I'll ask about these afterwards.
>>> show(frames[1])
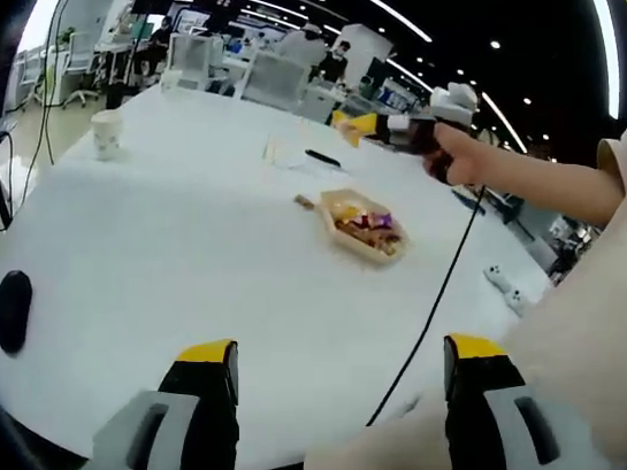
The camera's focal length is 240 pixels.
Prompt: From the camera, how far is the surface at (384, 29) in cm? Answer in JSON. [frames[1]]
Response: {"value_cm": 396.9}

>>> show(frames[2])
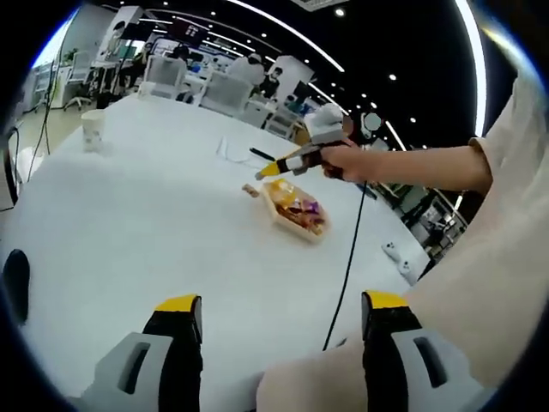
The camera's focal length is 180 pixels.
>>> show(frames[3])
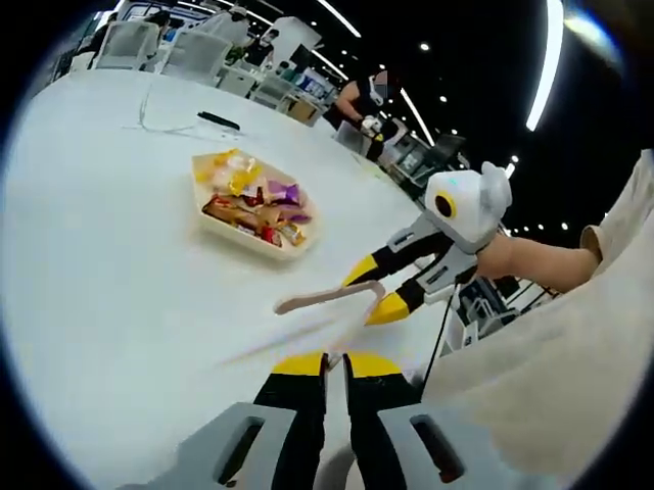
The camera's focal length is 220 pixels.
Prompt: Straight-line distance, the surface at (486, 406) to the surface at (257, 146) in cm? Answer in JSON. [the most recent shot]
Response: {"value_cm": 63.8}

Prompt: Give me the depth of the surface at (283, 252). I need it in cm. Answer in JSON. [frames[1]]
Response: {"value_cm": 37.5}

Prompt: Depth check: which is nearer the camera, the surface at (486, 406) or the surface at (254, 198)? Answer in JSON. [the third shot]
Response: {"value": "surface at (486, 406)"}

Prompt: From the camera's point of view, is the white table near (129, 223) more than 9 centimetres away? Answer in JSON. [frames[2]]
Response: {"value": true}

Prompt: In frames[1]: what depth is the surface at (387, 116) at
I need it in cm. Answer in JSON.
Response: {"value_cm": 32.0}

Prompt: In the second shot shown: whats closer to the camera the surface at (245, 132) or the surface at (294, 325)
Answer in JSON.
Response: {"value": "surface at (294, 325)"}

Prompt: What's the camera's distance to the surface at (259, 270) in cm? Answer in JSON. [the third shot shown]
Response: {"value_cm": 23.0}

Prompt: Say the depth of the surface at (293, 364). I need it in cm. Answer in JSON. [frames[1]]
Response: {"value_cm": 24.4}

